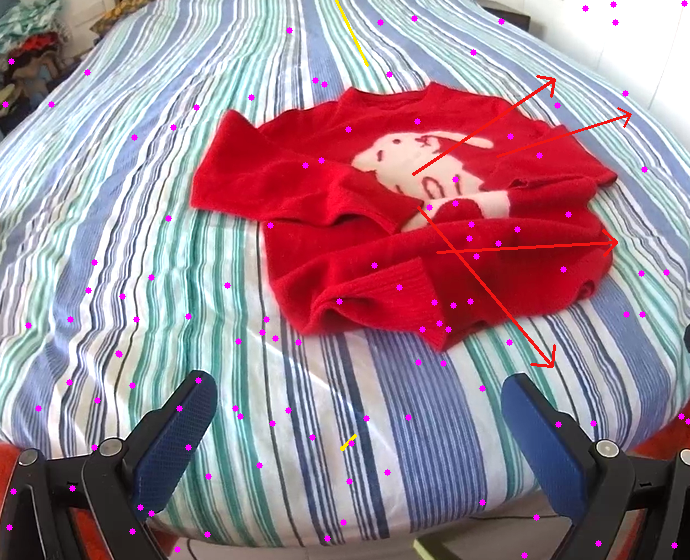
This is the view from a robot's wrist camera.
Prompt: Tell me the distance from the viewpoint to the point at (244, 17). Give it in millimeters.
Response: 1017 mm

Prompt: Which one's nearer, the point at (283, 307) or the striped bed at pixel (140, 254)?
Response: The point at (283, 307)

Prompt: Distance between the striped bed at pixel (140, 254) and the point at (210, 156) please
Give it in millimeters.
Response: 157 mm

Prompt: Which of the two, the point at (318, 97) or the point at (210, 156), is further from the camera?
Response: The point at (318, 97)

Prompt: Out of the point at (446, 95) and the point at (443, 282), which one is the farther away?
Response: The point at (446, 95)

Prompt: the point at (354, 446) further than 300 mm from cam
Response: No

